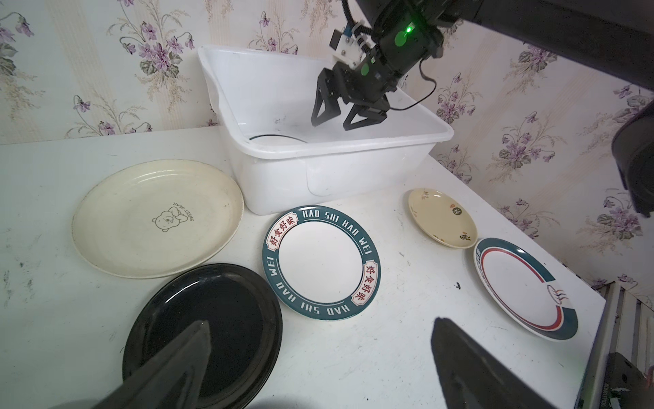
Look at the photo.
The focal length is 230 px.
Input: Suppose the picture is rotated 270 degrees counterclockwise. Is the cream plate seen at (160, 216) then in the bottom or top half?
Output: top
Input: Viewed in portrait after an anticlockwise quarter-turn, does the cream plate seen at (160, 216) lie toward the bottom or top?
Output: bottom
